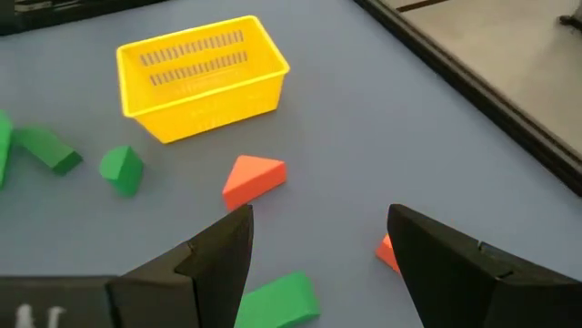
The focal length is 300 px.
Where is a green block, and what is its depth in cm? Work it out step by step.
Position in the image: (122, 164)
Endpoints: (107, 152), (139, 184)
Span in pixels = √((139 - 107)² + (184 - 152)²) = 45 px
True span ≈ 3.8 cm
Depth = focal length · true span / span in pixels = 300 · 3.8 / 45 = 25.3 cm
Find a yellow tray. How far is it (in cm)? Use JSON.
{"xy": [203, 73], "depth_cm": 34.9}
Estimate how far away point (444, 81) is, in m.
0.348
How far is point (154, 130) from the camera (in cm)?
27.2
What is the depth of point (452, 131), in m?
0.303
